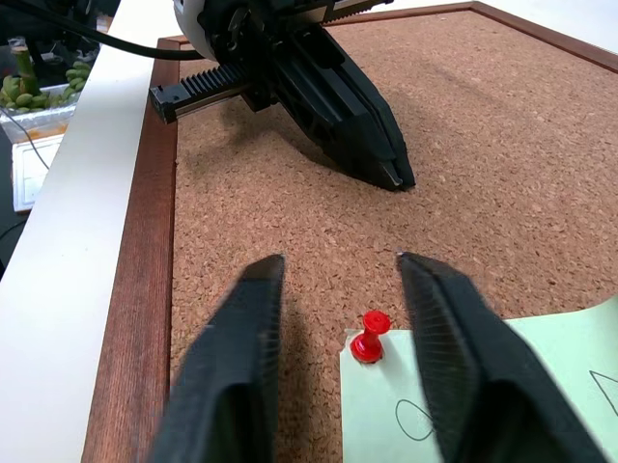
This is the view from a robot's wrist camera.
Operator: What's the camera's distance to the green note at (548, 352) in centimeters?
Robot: ~9.7cm
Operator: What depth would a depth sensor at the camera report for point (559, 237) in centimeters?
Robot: ~12.7cm
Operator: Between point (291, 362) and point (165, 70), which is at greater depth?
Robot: point (165, 70)
